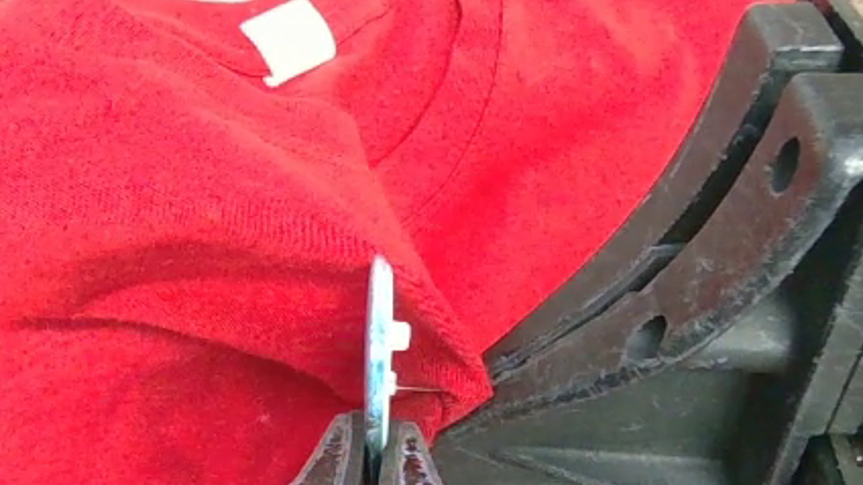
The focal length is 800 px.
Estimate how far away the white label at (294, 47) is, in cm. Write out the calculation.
True span: about 2.2 cm
Edge pixels: (275, 8), (306, 70)
Apparent span = sqrt((306 - 275)^2 + (70 - 8)^2) = 69 px
Distance from the camera = focal length * true span / apparent span = 800 * 2.2 / 69 = 25.5 cm
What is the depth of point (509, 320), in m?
0.284
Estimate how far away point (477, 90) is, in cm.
27.9
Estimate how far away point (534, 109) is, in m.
0.292
